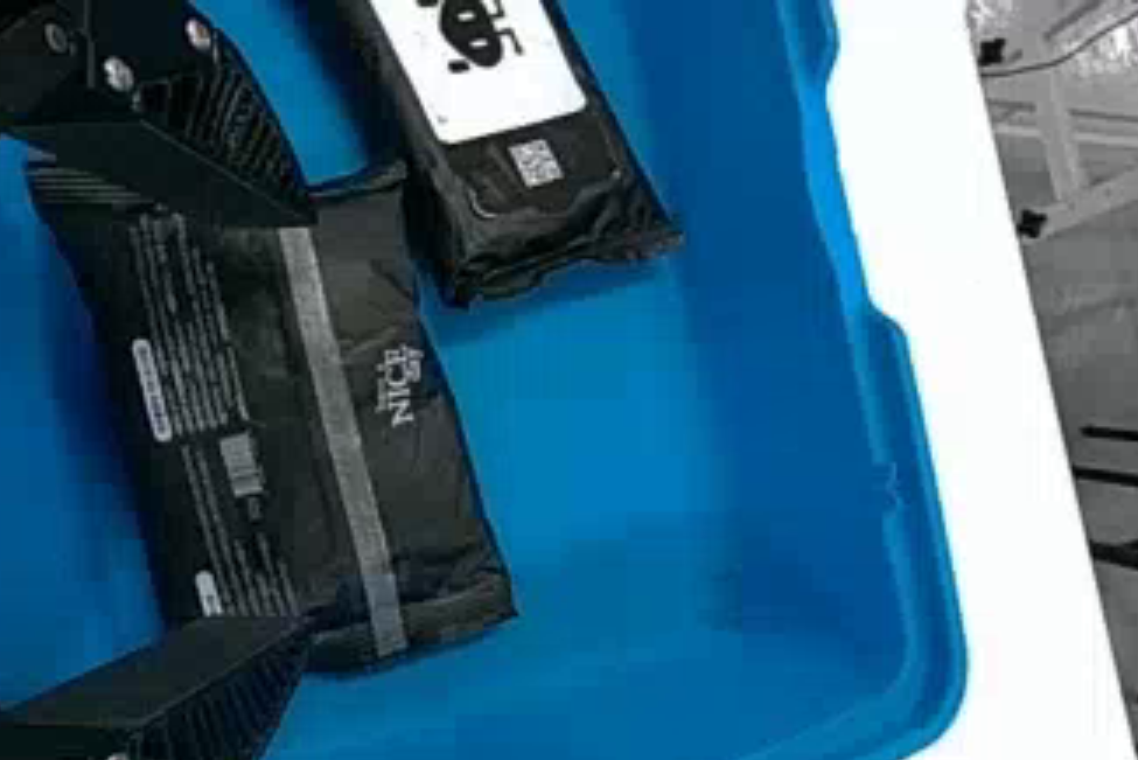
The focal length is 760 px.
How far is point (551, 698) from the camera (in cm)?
22.8
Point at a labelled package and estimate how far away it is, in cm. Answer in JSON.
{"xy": [309, 499], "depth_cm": 19.1}
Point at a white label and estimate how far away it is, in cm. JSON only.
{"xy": [477, 50], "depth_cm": 23.4}
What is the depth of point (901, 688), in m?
0.214
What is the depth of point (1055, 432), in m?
0.369
